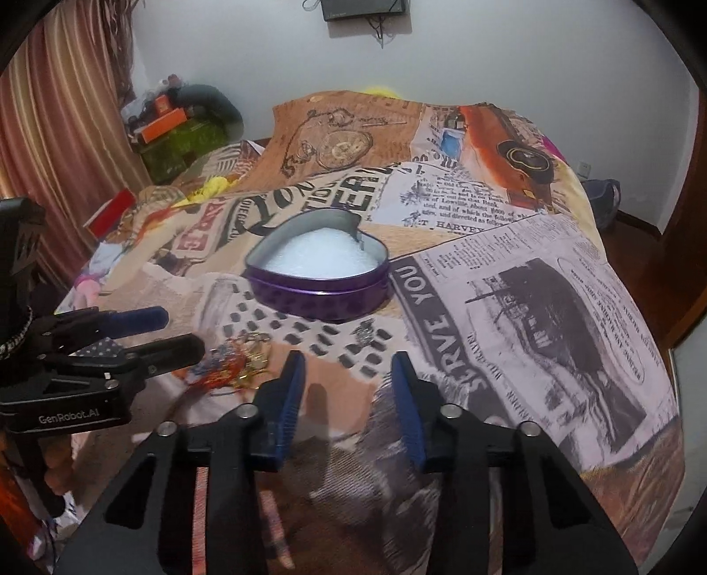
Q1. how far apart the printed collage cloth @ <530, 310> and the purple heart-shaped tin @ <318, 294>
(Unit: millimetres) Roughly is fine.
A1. 151 mm

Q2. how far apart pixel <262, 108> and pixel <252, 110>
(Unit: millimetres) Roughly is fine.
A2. 71 mm

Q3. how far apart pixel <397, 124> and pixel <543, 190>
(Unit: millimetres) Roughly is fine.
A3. 353 mm

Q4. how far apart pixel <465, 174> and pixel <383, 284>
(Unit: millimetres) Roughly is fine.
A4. 322 mm

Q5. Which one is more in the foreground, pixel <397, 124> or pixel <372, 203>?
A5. pixel <372, 203>

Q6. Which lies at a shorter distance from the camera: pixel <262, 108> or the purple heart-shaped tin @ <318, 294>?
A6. the purple heart-shaped tin @ <318, 294>

